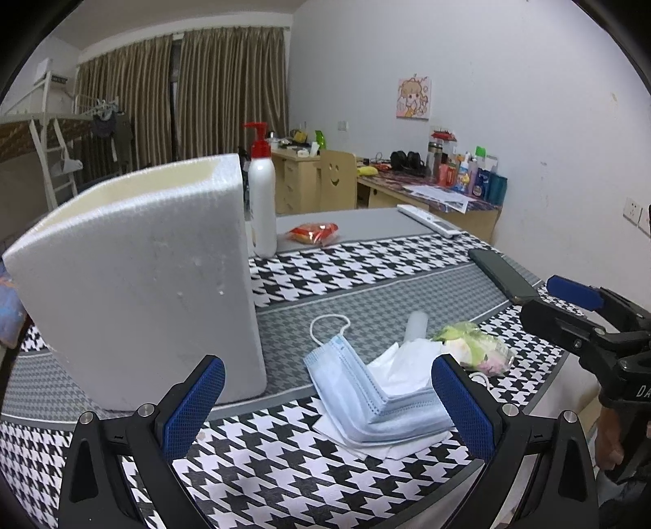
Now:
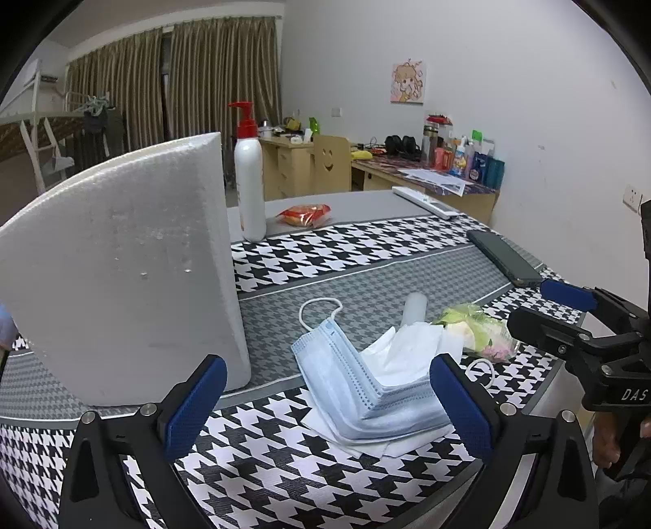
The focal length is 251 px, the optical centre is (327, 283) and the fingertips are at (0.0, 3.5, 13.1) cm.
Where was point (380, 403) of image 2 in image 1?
[385, 409]
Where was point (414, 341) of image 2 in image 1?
[415, 356]
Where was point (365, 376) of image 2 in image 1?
[372, 386]
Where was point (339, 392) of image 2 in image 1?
[349, 400]
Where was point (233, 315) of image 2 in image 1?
[255, 331]
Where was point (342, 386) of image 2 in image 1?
[351, 395]
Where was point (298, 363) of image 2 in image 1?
[310, 375]
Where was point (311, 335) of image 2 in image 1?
[323, 349]
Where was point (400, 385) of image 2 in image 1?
[403, 394]
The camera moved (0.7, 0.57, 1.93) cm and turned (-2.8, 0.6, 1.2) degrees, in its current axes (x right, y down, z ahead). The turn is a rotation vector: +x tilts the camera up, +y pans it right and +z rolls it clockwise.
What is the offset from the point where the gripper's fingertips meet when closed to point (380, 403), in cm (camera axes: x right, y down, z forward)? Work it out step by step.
Same point in image 1: (385, 409)
Lens distortion: too large to triangulate
Depth by eye ≈ 11.5 cm
Right of the camera ≈ 2.7 cm
Down from the camera ≈ 6.1 cm
Offset = (right, down, depth) − fingertips = (2.7, 6.1, 11.5) − (0.0, 3.5, 13.1) = (2.7, 2.6, -1.6) cm
Between the fingers? no
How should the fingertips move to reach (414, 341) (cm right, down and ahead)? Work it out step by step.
Same point in image 1: (415, 356)
Lens distortion: small
Corrected for the turn = (415, 356) rotated by (2.8, -0.6, -1.2) degrees = (412, 341)
Parallax in x = 412 − 414 = -2 px, too small to triangulate
Depth by eye ≈ 17.4 cm
Right of the camera ≈ 6.4 cm
Down from the camera ≈ 4.3 cm
Offset = (right, down, depth) − fingertips = (6.4, 4.3, 17.4) − (0.0, 3.5, 13.1) = (6.4, 0.8, 4.3) cm
Between the fingers? no
